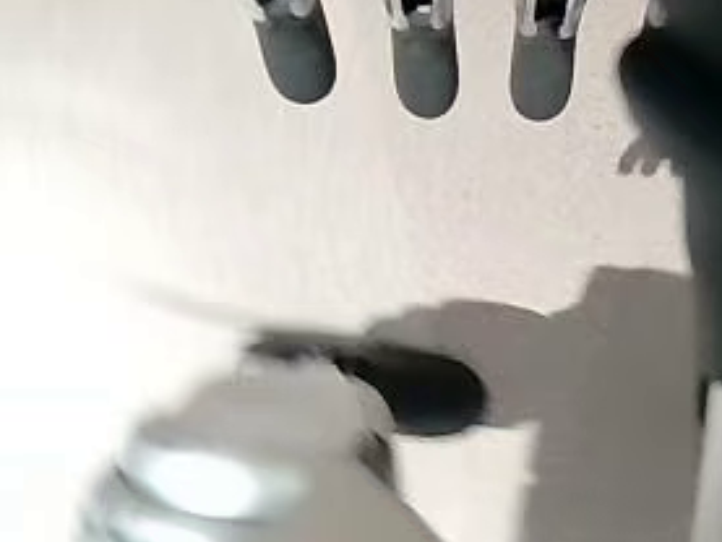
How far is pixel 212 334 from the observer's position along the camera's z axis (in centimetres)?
59.6

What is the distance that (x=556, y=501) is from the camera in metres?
0.653

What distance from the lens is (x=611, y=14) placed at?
2.128 ft

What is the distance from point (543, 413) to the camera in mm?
654

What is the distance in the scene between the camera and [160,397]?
1.972ft

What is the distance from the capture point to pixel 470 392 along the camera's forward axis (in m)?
0.629

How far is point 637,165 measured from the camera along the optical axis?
25.45 inches
